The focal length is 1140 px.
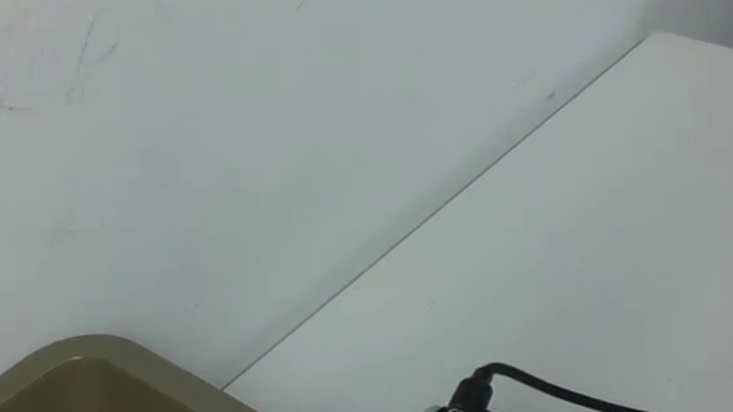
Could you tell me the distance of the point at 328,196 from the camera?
59.0 cm

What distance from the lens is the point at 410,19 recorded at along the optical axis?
0.588m

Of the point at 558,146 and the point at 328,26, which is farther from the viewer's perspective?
the point at 558,146

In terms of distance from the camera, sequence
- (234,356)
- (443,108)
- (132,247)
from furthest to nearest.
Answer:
(443,108), (234,356), (132,247)

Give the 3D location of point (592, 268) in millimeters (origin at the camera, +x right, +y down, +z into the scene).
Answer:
(123, 35, 635)

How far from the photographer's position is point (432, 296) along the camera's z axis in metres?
0.623

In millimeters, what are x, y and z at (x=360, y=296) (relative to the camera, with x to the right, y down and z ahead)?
(-3, 50, 625)

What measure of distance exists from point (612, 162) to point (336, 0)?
0.251 meters

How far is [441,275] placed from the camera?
0.637 m

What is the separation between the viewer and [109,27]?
1.447 ft

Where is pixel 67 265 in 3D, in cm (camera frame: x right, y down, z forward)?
(-12.4, 2.4, 46.7)

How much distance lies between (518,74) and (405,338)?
188 millimetres

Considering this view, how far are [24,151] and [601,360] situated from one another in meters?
0.305

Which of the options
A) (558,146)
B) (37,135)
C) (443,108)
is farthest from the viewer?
(558,146)

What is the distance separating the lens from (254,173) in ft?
1.767

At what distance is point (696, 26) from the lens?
34.20 inches

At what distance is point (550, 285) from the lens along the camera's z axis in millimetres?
625

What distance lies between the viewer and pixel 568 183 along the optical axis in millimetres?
699

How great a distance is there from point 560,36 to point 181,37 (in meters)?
0.313

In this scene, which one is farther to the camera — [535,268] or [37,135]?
[535,268]

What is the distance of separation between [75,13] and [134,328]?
153 millimetres

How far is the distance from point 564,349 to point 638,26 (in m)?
0.293

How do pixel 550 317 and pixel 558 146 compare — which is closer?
pixel 550 317
